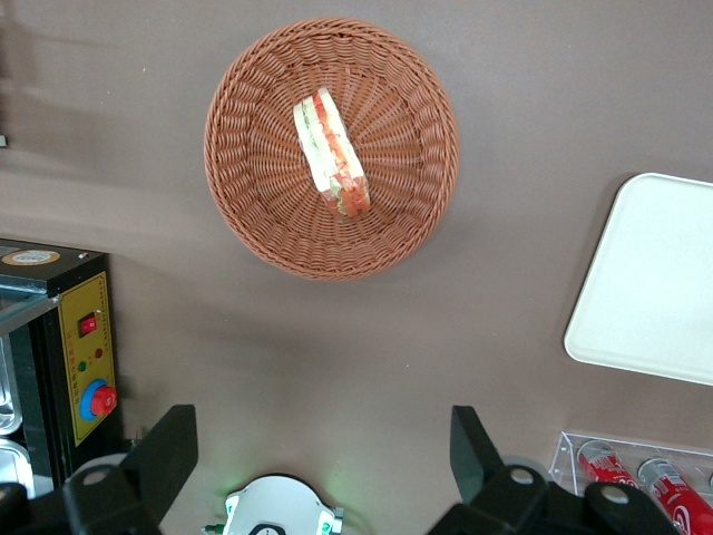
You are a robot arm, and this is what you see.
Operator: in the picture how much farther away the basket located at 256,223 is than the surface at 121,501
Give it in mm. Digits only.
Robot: 454
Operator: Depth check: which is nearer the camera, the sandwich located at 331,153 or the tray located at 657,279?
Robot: sandwich
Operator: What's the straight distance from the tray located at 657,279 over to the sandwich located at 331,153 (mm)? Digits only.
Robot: 459
